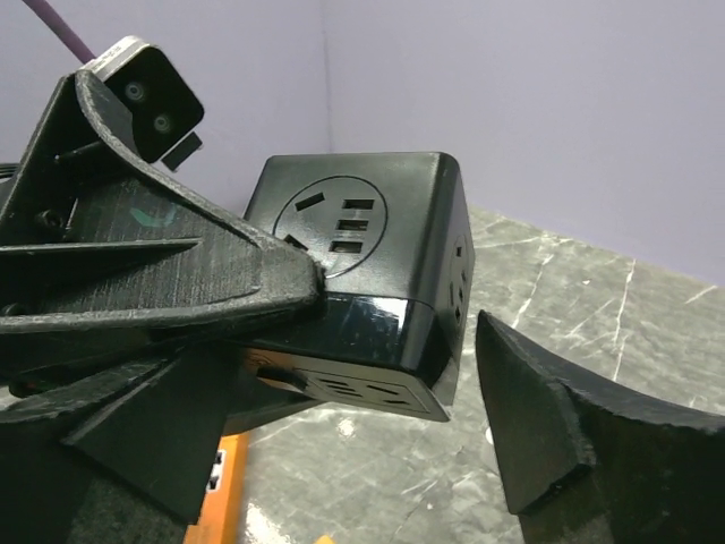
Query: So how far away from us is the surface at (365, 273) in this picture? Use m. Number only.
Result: 0.104
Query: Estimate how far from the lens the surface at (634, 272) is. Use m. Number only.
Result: 0.570
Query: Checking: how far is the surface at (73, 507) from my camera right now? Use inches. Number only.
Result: 2.7
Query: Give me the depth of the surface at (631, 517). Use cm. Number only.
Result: 6.2
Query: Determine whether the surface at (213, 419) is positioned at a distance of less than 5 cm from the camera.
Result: no
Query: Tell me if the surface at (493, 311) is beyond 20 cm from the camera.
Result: yes
